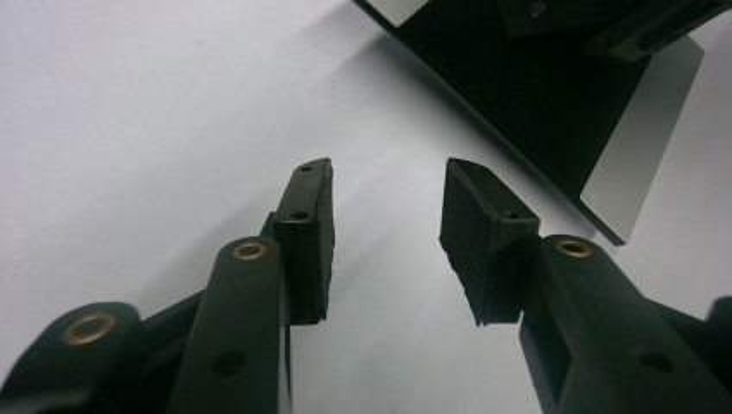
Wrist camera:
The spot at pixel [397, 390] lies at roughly 13.1 cm from the camera.
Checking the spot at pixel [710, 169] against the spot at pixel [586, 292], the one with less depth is the spot at pixel [586, 292].
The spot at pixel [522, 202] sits 8.5 cm from the camera.
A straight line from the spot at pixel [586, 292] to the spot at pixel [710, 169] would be 21.3 cm long.
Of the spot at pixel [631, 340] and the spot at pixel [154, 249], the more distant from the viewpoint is the spot at pixel [154, 249].
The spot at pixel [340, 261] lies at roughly 14.3 cm from the camera.
